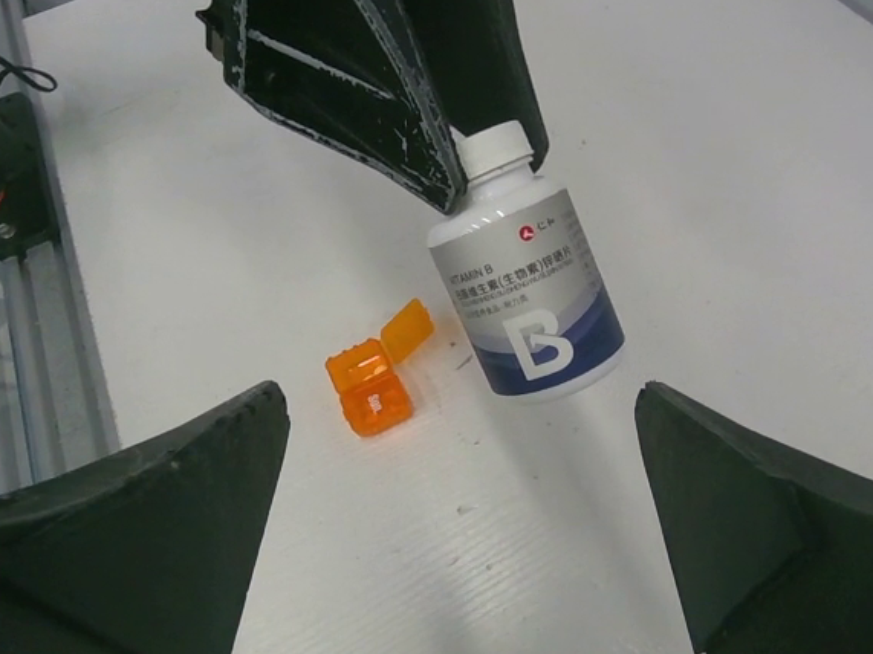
the bottle seen at column 516, row 263 lateral side = right
